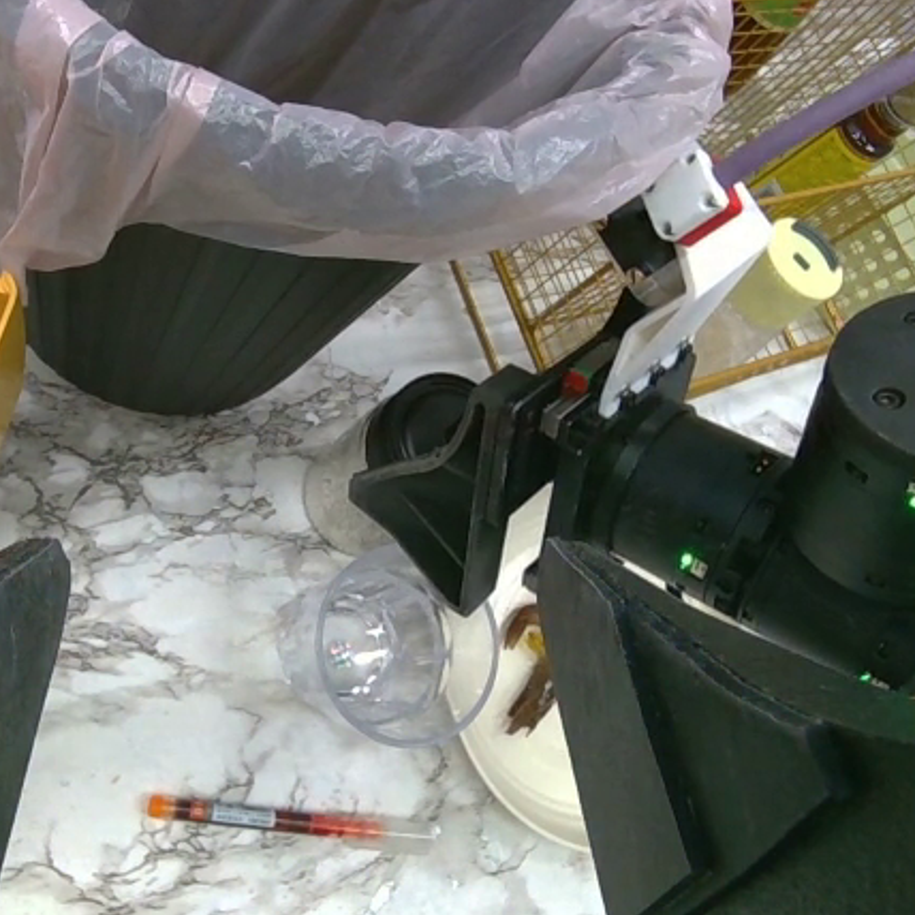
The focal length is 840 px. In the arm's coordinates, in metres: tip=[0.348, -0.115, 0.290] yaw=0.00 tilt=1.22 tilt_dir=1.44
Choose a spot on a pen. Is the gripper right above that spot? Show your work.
Pen: at (358, 830)
Spot straight below the gripper: (124, 668)
Error right in the picture ~ 0.116 m
Error up in the picture ~ -0.074 m
Picture right, in the arm's axes = (cos(yaw), sin(yaw)) = (cos(0.00), sin(0.00)) = (1.000, 0.000)
Picture up, in the arm's axes = (-sin(yaw), cos(yaw)) = (0.000, 1.000)
Move = error right * picture right + error up * picture up = 0.116 * (1.000, 0.000) + (-0.074) * (0.000, 1.000) = (0.116, -0.074) m
Target = tip + move = (0.348, -0.115) + (0.116, -0.074) = (0.464, -0.189) m
Length of the move = sqrt(0.116**2 + (-0.074)**2) = 0.138 m
Lined up (within 0.02 m)? 0.138 >= 0.02, so no
